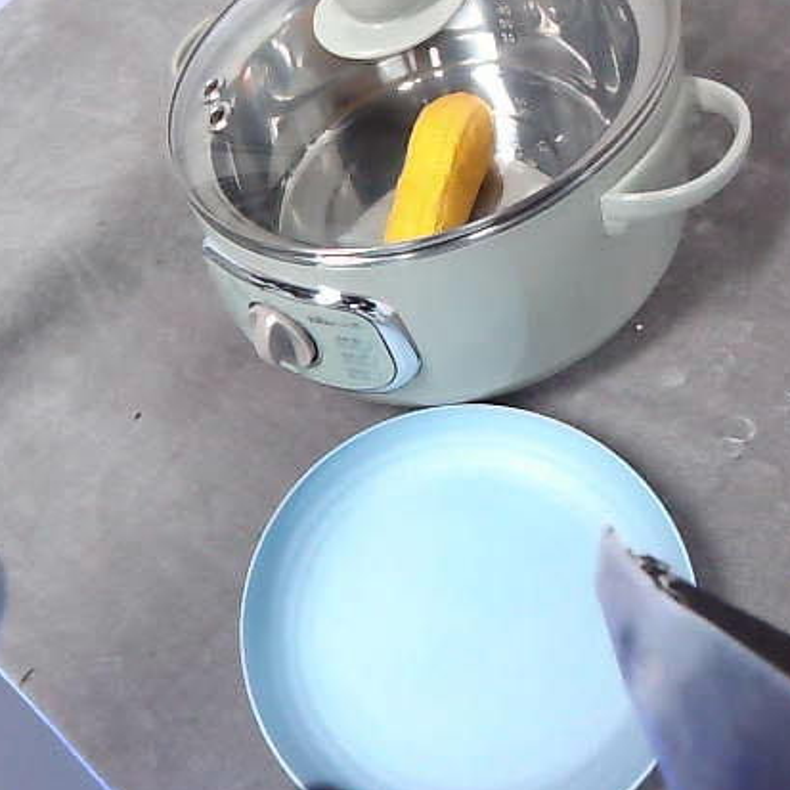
**Question:** how far to strafe and how far to raise or lower to aim at the plate at <465, 624>
Give it in millimeters.
**Answer:** Right: 70 mm, then down: 161 mm

**Question:** I need the distance from the fingertips to the yellow corn at <437, 165>. Give it in millimeters.
**Answer:** 331 mm

**Question:** How far should I advance the hand so its fingertips are level with the plate at <465, 624> (millimeters)?
**Answer:** 208 mm

